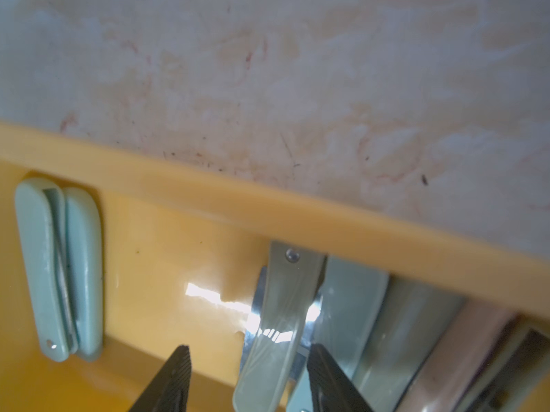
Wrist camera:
**Question:** Please determine how far apart the grey-green fruit knife @ (274,314) and the surface at (183,327) are.
**Answer:** 5.8 centimeters

**Question:** Checking: how far is the grey-green fruit knife @ (274,314) from my camera right now?
**Answer:** 9.3 centimeters

**Question:** What depth would a depth sensor at the camera report for the surface at (320,325)?
**Answer:** 9.3 centimeters

**Question:** Say whether the surface at (183,327) sits closer to the lens than the surface at (310,194) does.
**Answer:** No

